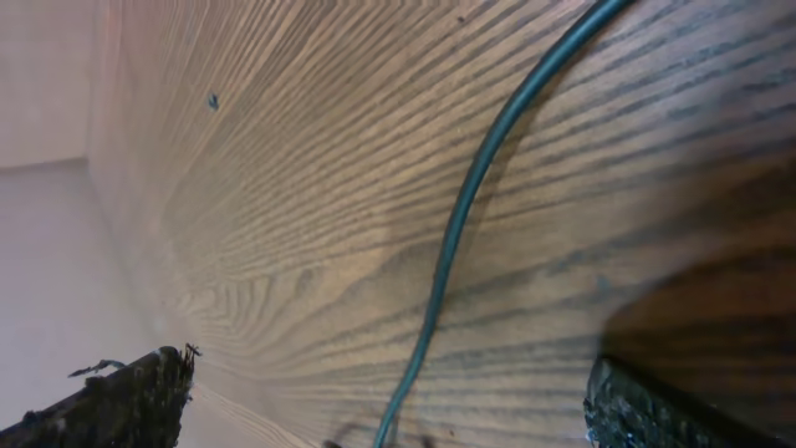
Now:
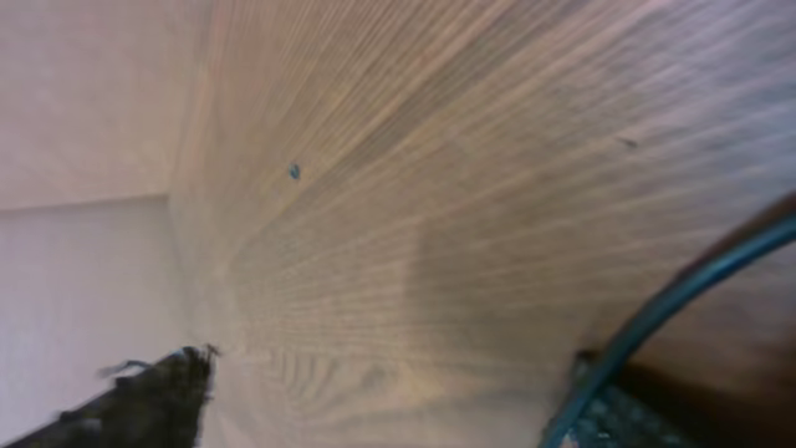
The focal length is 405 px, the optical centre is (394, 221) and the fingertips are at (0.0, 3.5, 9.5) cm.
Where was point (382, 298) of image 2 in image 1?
[303, 203]
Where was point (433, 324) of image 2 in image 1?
[345, 215]
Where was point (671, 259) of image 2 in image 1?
[494, 106]
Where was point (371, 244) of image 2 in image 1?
[288, 156]
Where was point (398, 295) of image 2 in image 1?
[315, 197]
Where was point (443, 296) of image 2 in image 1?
[348, 187]
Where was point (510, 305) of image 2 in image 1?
[396, 176]
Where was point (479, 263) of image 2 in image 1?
[371, 148]
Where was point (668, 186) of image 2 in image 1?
[486, 48]
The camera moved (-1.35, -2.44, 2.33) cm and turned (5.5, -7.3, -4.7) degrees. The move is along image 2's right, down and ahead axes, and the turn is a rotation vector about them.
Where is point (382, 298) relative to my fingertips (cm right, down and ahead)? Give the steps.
In image 1: (303, 203)
Lens distortion: small
With the camera's turn undone = (303, 203) rotated by (-5.5, 7.3, 4.7) degrees = (356, 237)
Shift in y = 237 - 298 = -61 px
Pixels from centre = 237 - 221 = 16 px
Depth = (focal length * move down - pixels from centre * move ahead) / shift = (405 * (-2.44) - 16 * 2.33) / (-61) = (-988.2 - 37.28) / (-61) = -1025.48 / (-61) = 16.8 cm
Right of the camera = (x - centre x) * depth / focal length = (382 - 394) * 16.8 / 405 = -0.5 cm
Down from the camera = (y - centre y) * depth / focal length = (298 - 221) * 16.8 / 405 = 3.2 cm
From the fingertips = (right, down, depth) - fingertips = (-0.5, 3.2, 16.8) - (0.0, 3.5, 9.5) = (-0.5, -0.3, 7.3) cm
If I closed now, would that point be between the fingertips? no
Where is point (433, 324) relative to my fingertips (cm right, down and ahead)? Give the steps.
In image 1: (345, 215)
Lens distortion: small
With the camera's turn undone = (345, 215) rotated by (-5.5, 7.3, 4.7) degrees = (396, 252)
Shift in y = 252 - 324 = -72 px
Pixels from centre = 252 - 221 = 31 px
Depth = (focal length * move down - pixels from centre * move ahead) / shift = (405 * (-2.44) - 31 * 2.33) / (-72) = (-988.2 - 72.23) / (-72) = -1060.43 / (-72) = 14.7 cm
Right of the camera = (x - centre x) * depth / focal length = (433 - 394) * 14.7 / 405 = 1.4 cm
Down from the camera = (y - centre y) * depth / focal length = (324 - 221) * 14.7 / 405 = 3.7 cm
From the fingertips = (right, down, depth) - fingertips = (1.4, 3.7, 14.7) - (0.0, 3.5, 9.5) = (1.4, 0.2, 5.2) cm
If I closed now, would that point be between the fingertips? no
